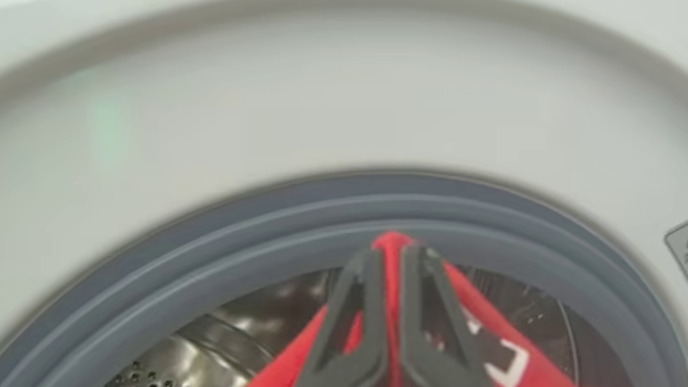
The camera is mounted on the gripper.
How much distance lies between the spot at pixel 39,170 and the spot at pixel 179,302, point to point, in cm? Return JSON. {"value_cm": 6.0}
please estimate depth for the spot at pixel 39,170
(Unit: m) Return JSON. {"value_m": 0.207}
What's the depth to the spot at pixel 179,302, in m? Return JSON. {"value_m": 0.226}
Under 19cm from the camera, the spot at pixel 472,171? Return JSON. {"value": false}
